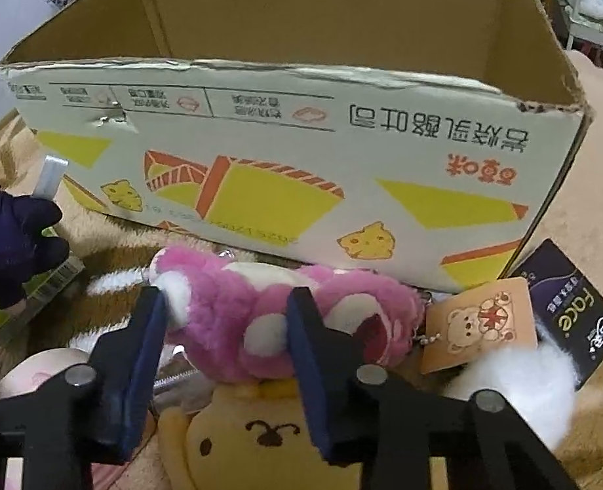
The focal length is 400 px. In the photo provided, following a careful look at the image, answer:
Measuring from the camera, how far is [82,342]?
7.36 inches

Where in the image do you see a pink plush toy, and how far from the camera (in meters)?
(280, 312), 0.126 meters

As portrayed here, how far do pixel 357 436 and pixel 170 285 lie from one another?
7.5 centimetres

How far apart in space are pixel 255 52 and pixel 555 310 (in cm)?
24.2

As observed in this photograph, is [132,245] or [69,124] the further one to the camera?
[132,245]

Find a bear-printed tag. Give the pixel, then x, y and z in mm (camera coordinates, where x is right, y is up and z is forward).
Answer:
(483,325), at (75, -34, 153)

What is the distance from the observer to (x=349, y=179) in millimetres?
140

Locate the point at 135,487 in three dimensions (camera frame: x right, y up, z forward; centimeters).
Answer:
(-6.8, -11.3, 14.8)

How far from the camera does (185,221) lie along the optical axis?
199mm

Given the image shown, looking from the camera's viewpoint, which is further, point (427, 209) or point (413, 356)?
point (413, 356)

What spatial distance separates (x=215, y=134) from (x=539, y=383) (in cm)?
14.9

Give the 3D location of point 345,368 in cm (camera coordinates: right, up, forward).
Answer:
(1.1, -2.8, 8.9)

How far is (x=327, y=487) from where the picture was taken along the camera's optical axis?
110 millimetres

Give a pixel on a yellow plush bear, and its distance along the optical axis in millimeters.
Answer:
(267, 443), 120 millimeters

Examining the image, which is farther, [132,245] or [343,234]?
[132,245]

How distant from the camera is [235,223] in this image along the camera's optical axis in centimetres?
18.6

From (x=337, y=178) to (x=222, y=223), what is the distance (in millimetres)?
71

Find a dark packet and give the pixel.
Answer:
[568,312]

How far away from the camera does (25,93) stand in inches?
5.70

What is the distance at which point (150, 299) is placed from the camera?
105mm

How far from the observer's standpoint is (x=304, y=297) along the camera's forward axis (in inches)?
4.60
